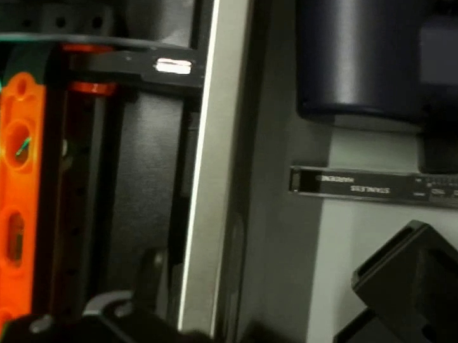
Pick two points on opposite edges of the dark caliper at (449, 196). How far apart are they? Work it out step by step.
Real size ≈ 1.7 cm
Edge pixels: (448, 208), (451, 175)
Size in the image = √((451 - 448)² + (208 - 175)²) = 33 px
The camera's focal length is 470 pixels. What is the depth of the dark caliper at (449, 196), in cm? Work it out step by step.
Depth = focal length × real size / size in the image = 470 × 1.7 / 33 = 24.2 cm
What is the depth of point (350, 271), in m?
0.254
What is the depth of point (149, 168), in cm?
28.2
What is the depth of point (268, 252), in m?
0.267
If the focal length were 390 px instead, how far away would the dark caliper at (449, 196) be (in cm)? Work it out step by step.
Depth = focal length × real size / size in the image = 390 × 1.7 / 33 = 20.1 cm
